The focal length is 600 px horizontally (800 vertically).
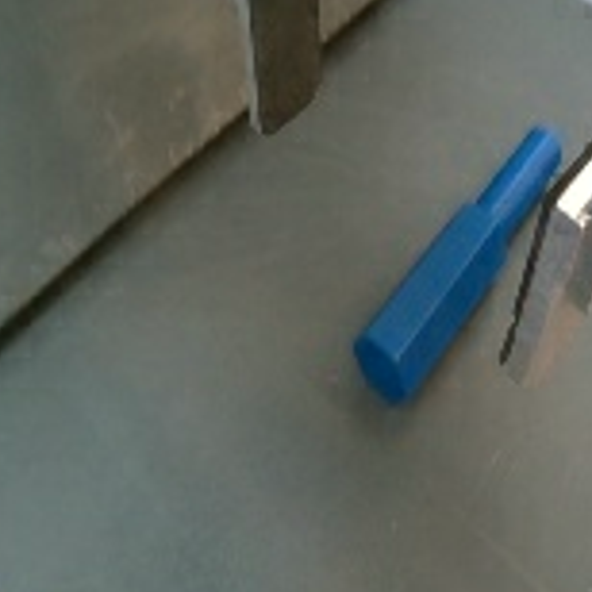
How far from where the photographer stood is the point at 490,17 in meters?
0.280

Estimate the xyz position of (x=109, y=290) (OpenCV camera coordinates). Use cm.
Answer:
(-6.5, -0.1, 22.0)

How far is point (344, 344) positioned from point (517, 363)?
0.075 metres

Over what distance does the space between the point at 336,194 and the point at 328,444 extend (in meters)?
0.081

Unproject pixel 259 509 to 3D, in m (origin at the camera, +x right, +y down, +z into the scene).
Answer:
(-0.010, 0.046, 0.175)

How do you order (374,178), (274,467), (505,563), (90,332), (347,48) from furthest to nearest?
(347,48)
(374,178)
(90,332)
(274,467)
(505,563)

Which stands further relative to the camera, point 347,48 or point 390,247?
point 347,48

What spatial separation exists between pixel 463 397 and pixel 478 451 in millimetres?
15

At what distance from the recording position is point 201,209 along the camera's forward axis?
0.772 feet

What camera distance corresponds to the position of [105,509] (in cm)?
17.9

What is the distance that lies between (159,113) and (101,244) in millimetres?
42

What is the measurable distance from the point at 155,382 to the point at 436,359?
0.295 ft

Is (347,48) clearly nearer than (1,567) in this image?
No

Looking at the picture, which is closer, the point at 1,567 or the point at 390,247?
the point at 1,567

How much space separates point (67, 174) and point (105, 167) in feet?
0.043

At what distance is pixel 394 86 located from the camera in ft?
0.857

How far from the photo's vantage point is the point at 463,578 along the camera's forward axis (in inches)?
6.24

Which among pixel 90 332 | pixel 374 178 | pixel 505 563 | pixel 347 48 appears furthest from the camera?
pixel 347 48

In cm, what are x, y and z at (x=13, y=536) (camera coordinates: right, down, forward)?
(-8.1, 5.2, 17.9)

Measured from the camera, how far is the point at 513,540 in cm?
16.2

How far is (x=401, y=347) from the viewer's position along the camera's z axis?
0.172 metres

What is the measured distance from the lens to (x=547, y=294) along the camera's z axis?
11.7cm

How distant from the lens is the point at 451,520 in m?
0.167
